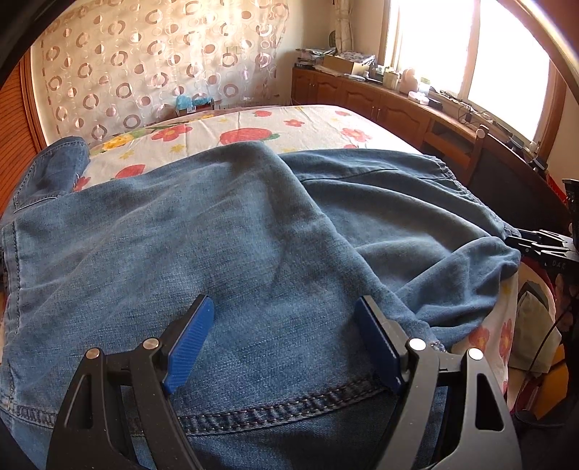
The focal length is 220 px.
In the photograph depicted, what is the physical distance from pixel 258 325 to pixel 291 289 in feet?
0.085

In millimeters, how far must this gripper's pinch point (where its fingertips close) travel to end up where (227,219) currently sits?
63

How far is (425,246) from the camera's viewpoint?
0.148 metres

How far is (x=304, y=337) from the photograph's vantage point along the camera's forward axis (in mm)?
97

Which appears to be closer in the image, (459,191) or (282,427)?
(282,427)

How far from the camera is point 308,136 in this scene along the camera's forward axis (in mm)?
291

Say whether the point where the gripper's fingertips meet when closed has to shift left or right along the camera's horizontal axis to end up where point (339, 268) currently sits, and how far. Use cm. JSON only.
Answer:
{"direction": "right", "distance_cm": 3.0}

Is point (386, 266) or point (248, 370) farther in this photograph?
point (386, 266)

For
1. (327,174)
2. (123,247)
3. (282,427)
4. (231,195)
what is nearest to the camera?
(282,427)

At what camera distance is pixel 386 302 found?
0.340ft

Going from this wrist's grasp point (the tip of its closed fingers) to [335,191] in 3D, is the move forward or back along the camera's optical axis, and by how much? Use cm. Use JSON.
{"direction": "forward", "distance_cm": 6.2}

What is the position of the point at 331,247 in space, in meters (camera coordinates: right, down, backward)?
(0.027, 0.002, -0.127)

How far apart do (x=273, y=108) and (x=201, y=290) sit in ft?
1.242

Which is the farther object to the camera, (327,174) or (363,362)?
(327,174)

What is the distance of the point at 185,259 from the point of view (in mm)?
121

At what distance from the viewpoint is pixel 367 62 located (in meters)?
1.203

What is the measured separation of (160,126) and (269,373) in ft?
4.434

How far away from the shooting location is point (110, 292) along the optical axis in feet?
0.328

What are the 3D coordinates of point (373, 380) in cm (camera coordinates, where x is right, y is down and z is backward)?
(3.9, 6.0, -7.9)

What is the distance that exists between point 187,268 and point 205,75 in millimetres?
1957

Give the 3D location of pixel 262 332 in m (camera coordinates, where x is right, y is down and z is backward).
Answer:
(-0.010, 0.041, -0.098)

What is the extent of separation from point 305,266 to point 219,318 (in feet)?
0.176

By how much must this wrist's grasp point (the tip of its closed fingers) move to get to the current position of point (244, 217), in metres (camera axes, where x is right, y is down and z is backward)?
(-0.026, -0.052, -0.013)

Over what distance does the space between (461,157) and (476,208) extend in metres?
0.993

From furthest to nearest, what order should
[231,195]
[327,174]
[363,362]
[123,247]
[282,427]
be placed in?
[327,174] > [231,195] > [123,247] > [363,362] > [282,427]

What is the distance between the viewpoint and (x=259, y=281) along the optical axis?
0.117 meters

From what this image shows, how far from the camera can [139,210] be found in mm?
136
